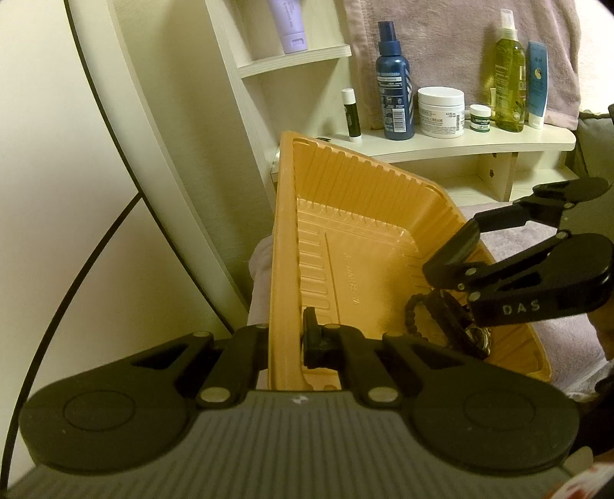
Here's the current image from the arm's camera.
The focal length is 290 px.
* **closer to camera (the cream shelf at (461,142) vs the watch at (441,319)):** watch
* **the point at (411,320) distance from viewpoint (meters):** 0.212
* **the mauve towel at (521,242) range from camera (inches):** 10.7
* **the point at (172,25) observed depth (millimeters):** 270
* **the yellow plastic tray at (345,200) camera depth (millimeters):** 303
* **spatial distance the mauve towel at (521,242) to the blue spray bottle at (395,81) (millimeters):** 244
